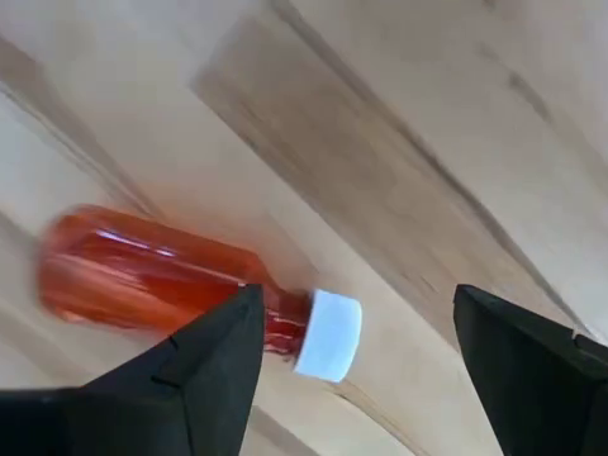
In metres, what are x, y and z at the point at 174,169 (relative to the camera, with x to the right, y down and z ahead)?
(-0.044, -0.020, 0.140)

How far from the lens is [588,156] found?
0.400 feet

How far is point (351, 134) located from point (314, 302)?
59 millimetres

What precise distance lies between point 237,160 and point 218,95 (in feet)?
0.069

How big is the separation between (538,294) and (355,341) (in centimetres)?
7.0

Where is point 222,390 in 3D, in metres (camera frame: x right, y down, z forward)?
(-0.015, 0.029, 0.074)

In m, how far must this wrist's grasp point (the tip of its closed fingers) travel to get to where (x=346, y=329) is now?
0.037

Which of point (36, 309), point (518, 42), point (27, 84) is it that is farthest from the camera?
point (36, 309)

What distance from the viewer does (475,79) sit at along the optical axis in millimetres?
116

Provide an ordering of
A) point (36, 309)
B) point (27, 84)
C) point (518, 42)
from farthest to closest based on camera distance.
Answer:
1. point (36, 309)
2. point (27, 84)
3. point (518, 42)

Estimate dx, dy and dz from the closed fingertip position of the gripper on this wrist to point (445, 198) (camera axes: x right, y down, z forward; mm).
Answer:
(31, -29, 25)

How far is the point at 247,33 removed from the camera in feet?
0.389

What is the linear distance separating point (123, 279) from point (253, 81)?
0.076 m

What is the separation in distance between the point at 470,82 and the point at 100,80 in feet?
0.369

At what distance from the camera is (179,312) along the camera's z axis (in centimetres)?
13.7

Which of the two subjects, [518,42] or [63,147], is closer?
[518,42]

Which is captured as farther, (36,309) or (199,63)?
(36,309)

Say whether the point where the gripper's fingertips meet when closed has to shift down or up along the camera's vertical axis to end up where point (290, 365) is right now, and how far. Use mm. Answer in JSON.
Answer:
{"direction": "down", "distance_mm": 39}

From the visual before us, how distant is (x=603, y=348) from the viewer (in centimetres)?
6.6

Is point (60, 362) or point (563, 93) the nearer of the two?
point (563, 93)

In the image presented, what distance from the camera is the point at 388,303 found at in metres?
0.154

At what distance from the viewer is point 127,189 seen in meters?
0.145

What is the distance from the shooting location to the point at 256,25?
11.8 cm

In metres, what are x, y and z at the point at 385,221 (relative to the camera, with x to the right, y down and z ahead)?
(0.028, -0.002, 0.140)

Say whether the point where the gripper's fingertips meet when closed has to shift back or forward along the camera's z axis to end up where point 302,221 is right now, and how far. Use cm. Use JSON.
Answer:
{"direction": "forward", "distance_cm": 3.5}

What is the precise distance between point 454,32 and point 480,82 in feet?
0.054

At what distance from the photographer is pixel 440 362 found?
0.165 m
